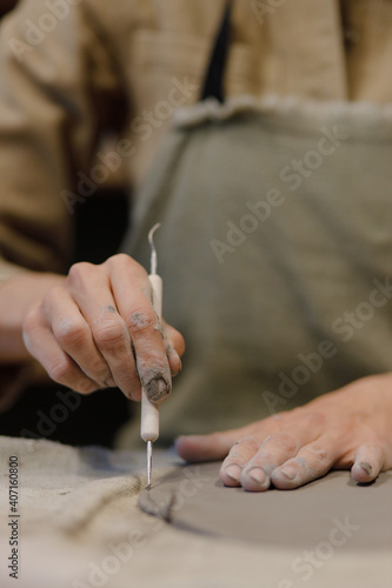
### What is the longest dimension of the pottery tool located at (145,402)?
Options: 155 millimetres | 336 millimetres
155 millimetres

### How far away from the viewer does the pottery tool located at (145,402) sit?
Options: 1078 millimetres | 519 millimetres
519 millimetres

